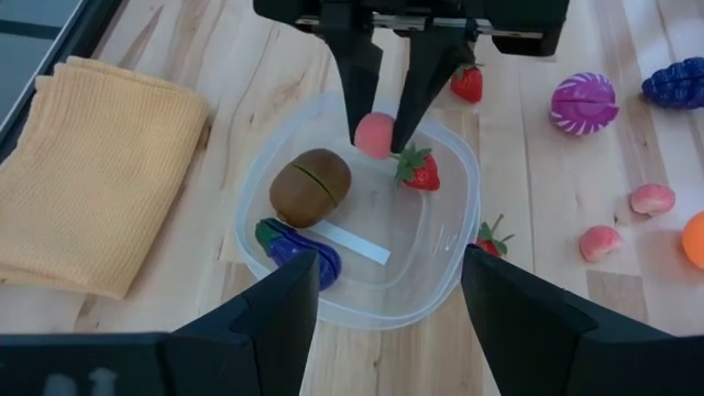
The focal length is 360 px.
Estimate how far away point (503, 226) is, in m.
0.307
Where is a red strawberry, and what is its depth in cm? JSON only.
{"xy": [419, 172], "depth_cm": 29.1}
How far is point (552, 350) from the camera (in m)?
0.064
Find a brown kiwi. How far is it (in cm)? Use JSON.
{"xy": [310, 188], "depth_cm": 25.9}
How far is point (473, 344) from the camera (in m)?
0.268
